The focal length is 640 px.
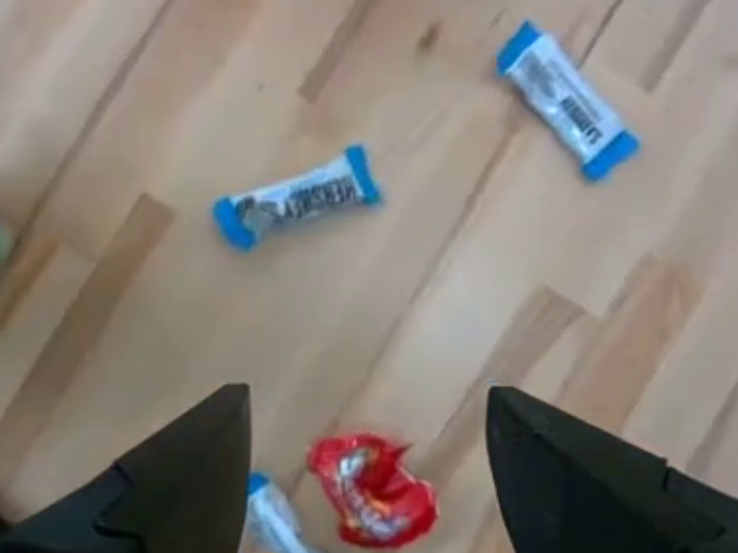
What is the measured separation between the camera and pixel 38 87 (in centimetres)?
35.6

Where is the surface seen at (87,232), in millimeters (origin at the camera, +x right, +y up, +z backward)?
(-162, 26, -354)

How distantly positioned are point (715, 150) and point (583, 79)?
0.091 metres

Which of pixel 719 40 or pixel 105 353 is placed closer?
pixel 105 353

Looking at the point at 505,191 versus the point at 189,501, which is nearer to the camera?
the point at 189,501

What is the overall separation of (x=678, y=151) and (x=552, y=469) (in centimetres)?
35.5

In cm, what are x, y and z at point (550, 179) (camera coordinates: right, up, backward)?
(10.4, 5.6, -38.0)

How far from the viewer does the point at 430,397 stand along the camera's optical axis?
1.205 feet

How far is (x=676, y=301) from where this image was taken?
1.257 feet

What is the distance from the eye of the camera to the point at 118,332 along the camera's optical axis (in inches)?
13.89

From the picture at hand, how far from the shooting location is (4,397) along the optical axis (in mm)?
345

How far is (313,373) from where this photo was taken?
1.187 ft

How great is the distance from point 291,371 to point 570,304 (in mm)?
165

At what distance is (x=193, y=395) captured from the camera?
1.165ft

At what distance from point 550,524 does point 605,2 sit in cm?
37.7

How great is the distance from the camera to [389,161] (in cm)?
37.2

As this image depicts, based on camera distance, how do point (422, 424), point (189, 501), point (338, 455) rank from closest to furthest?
point (189, 501) < point (338, 455) < point (422, 424)

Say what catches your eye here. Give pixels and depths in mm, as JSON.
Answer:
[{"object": "blue-and-white bar", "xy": [299, 550], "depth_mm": 336}, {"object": "red packet", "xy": [371, 489], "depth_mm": 345}]
